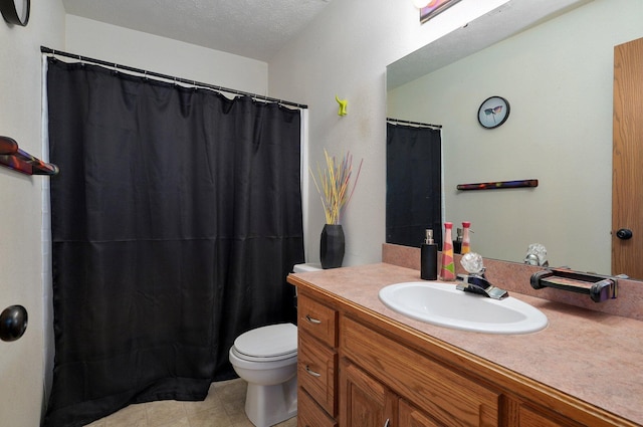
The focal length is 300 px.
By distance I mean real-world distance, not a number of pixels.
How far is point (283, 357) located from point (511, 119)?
147 cm

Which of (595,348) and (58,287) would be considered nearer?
(595,348)

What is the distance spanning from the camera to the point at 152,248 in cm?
181

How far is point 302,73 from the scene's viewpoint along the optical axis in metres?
2.35

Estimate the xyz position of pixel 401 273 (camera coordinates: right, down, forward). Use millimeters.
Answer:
(360, 271, 1351)

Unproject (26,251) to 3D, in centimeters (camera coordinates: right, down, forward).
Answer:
(-122, 16, 124)

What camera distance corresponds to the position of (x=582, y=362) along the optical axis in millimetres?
571

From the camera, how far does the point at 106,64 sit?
1680 millimetres

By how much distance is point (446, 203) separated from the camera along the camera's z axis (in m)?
1.35

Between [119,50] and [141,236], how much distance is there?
1.53m

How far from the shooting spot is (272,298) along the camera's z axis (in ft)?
7.05

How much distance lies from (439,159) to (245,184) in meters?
1.23

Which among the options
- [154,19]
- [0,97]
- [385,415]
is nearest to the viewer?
[385,415]

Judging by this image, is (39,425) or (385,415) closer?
(385,415)

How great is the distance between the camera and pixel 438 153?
55.2 inches

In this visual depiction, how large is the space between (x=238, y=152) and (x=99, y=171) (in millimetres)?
788

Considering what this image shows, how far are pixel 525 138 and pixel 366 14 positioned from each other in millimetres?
1175

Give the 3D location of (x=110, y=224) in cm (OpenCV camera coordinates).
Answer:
(-119, 6, 169)

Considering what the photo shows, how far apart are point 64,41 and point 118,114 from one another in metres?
0.95

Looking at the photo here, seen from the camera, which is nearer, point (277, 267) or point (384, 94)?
point (384, 94)

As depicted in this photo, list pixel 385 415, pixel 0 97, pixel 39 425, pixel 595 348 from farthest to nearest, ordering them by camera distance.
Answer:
pixel 39 425
pixel 0 97
pixel 385 415
pixel 595 348

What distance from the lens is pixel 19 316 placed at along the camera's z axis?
60cm

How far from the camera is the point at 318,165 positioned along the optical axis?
2.19 meters
